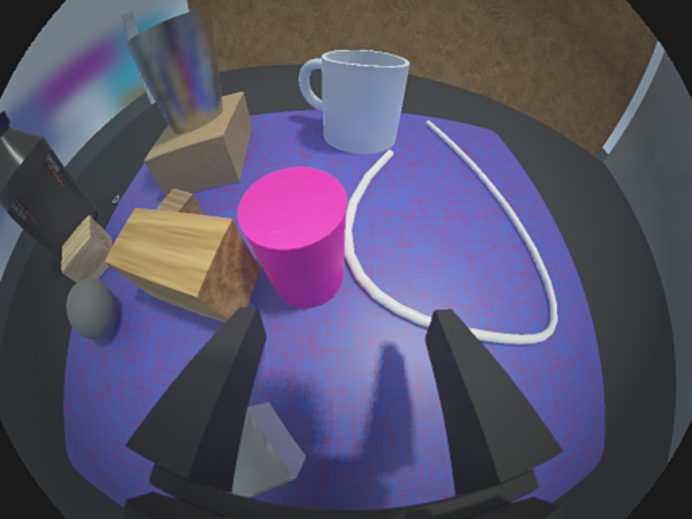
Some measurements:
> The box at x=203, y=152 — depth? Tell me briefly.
Roughly 13.2 cm from the viewpoint.
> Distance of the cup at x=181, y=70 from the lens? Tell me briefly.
8.9 cm.
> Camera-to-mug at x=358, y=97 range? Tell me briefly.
It's roughly 14.0 cm from the lens.
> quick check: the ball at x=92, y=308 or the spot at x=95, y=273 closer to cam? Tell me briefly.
The ball at x=92, y=308, I think.
